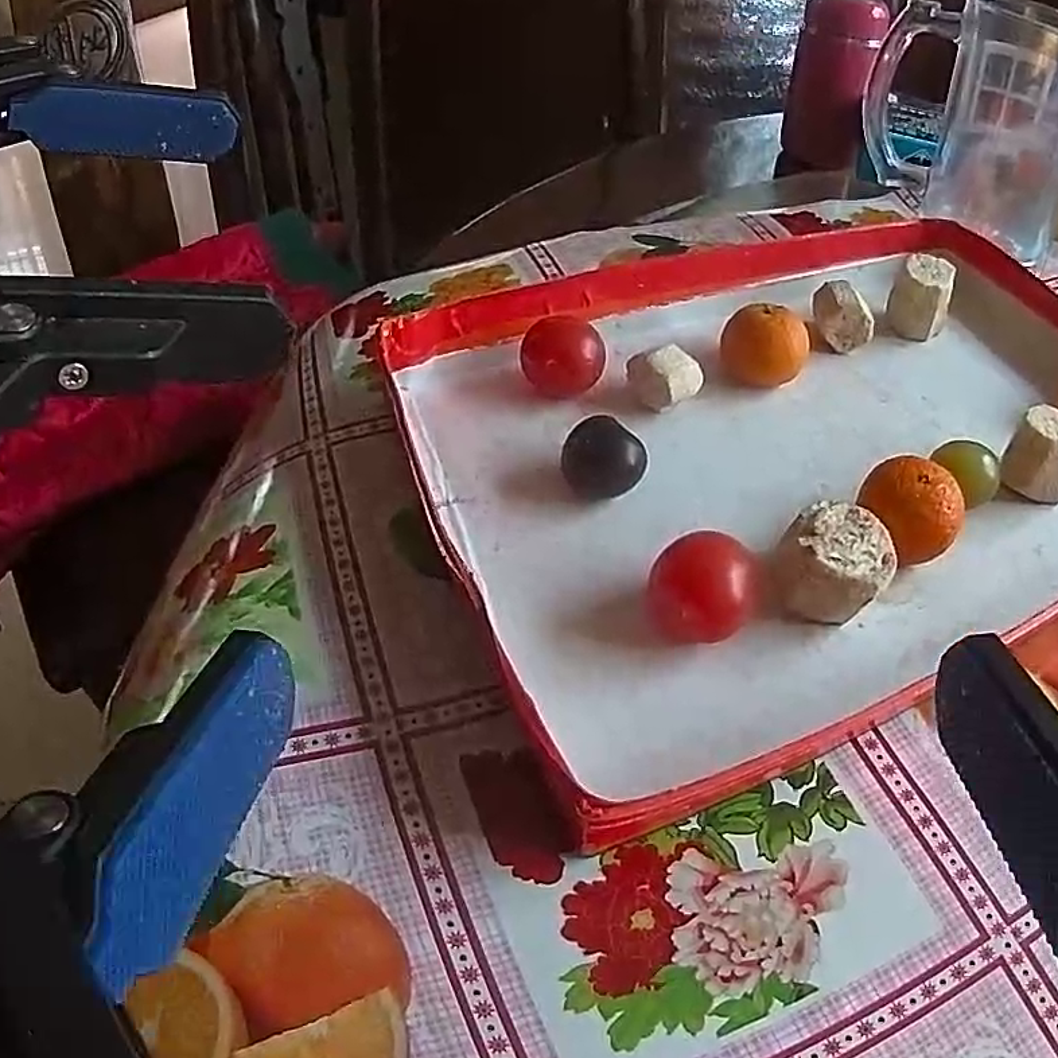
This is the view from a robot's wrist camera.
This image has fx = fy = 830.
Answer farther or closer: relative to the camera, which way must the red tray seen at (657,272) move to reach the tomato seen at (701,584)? closer
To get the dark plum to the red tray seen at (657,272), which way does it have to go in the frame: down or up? up
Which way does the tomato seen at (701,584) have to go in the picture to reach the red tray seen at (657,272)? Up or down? up
